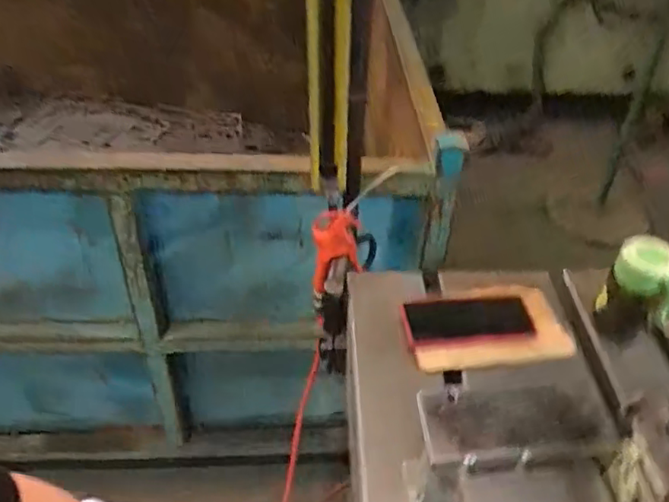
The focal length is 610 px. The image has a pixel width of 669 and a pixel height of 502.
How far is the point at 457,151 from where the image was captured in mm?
1010

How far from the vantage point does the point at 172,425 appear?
155.4 cm

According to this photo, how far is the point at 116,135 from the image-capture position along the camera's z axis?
1.960 metres

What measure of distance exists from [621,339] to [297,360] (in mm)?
864

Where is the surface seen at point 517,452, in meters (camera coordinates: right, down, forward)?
(0.154, 0.169, 0.514)

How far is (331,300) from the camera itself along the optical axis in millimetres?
847

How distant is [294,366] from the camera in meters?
1.505

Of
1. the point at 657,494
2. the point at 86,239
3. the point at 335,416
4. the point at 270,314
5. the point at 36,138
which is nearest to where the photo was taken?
the point at 657,494

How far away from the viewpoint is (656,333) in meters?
0.754

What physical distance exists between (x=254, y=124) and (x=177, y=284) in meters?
0.921

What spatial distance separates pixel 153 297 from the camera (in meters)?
1.222

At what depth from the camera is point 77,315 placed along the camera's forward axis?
1.301 metres

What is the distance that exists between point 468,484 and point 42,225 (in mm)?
977

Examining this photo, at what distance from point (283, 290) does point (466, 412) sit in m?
0.779

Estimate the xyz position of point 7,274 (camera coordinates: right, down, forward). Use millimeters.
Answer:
(-687, 49, 1281)

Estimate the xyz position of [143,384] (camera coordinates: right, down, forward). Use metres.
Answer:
(-0.456, 0.318, 1.455)

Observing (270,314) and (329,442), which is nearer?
(270,314)

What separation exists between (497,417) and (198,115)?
170.9cm

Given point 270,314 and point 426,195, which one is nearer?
point 426,195

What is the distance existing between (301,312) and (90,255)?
17.28 inches

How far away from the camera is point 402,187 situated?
1.037 metres

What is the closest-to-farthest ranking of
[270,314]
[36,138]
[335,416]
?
[270,314] → [335,416] → [36,138]

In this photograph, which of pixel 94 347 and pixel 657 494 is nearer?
pixel 657 494
